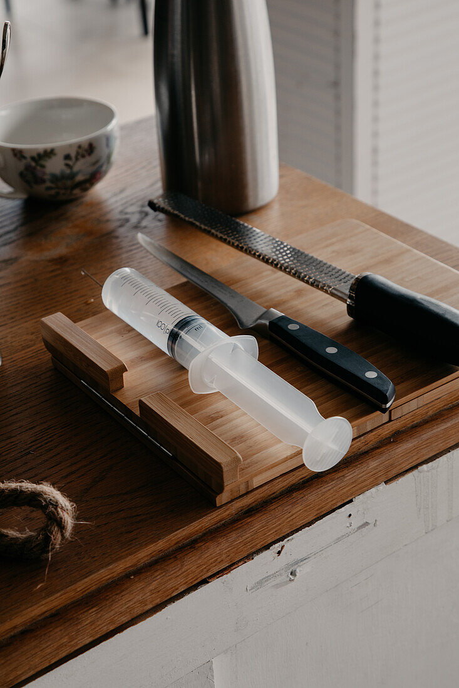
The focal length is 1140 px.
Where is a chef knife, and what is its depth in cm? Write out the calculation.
Pixel: (286, 331)
Endpoints: (137, 239), (393, 396)
Span in the image = sqrt((393 - 137)^2 + (396 - 239)^2) = 300 px
Physical span ≈ 23.0 cm
Distance from the camera = focal length * physical span / span in the image = 1140 * 23.0 / 300 = 87.4 cm
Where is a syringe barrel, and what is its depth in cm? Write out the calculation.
Pixel: (158, 316)
Endpoints: (106, 280), (206, 348)
Span in the image = sqrt((206 - 106)^2 + (348 - 280)^2) = 121 px
Physical span ≈ 9.7 cm
Distance from the camera = focal length * physical span / span in the image = 1140 * 9.7 / 121 = 91.4 cm
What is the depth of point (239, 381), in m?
0.826
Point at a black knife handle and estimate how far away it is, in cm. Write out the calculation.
Pixel: (334, 360)
Endpoints: (269, 321), (392, 398)
Span in the image = sqrt((392 - 269)^2 + (398 - 321)^2) = 145 px
Physical span ≈ 10.8 cm
Distance from the camera = focal length * physical span / span in the image = 1140 * 10.8 / 145 = 84.9 cm
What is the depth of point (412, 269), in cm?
98.1
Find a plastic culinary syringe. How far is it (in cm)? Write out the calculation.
Pixel: (226, 366)
Endpoints: (108, 278), (342, 455)
Span in the image = sqrt((342 - 108)^2 + (455 - 278)^2) = 293 px
Physical span ≈ 21.6 cm
Distance from the camera = focal length * physical span / span in the image = 1140 * 21.6 / 293 = 84.0 cm
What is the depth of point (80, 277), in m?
1.082
